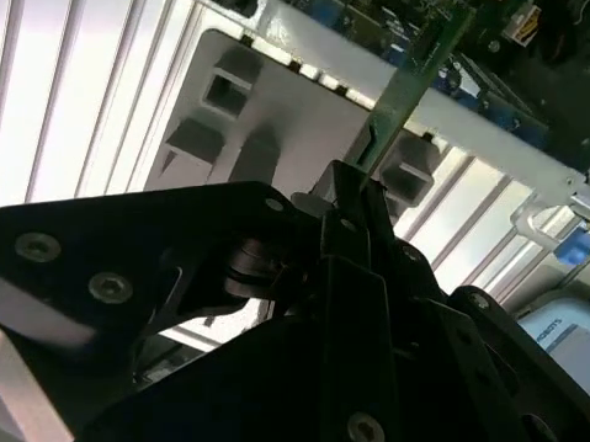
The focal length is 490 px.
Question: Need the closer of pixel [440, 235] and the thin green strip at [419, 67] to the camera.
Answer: the thin green strip at [419, 67]

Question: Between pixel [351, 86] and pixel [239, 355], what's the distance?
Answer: 5.9 in

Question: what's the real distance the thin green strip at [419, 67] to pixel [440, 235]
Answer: 11.8 in

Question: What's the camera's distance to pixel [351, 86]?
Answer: 8.0 in

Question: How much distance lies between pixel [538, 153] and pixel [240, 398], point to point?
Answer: 7.5 in

